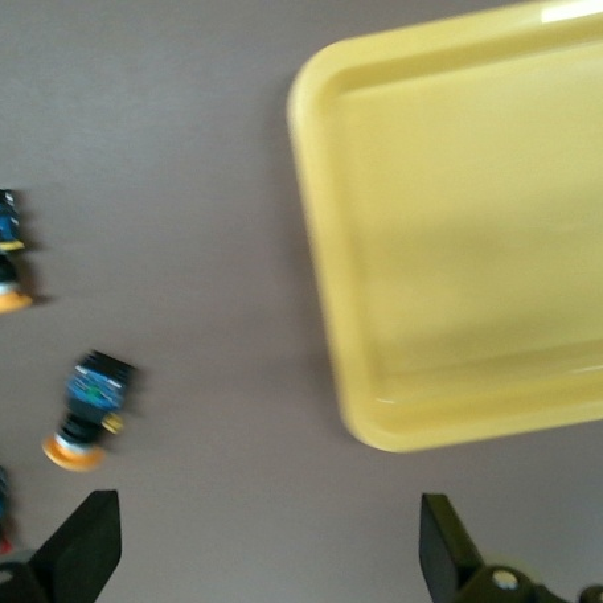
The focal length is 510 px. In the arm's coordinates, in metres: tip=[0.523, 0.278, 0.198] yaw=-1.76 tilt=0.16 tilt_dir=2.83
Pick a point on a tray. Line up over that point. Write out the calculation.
Tray: pixel (513, 171)
Where the gripper would land: (297, 326)
Error right in the image ≈ 0.142 m
Error up in the image ≈ 0.104 m
Image right, in the arm's axes = (cos(yaw), sin(yaw)) = (cos(-1.76), sin(-1.76)) = (-0.188, -0.982)
Image up, in the arm's axes = (-sin(yaw), cos(yaw)) = (0.982, -0.188)
Move = error right × image right + error up × image up = 0.142 × (-0.188, -0.982) + 0.104 × (0.982, -0.188) = (0.075, -0.159) m
Target = tip + move = (0.523, 0.278) + (0.075, -0.159) = (0.598, 0.119) m
Distance to move = √(0.075² + (-0.159)²) = 0.176 m
Lined up before moving (within 0.02 m)? 0.176 ≥ 0.02, so no
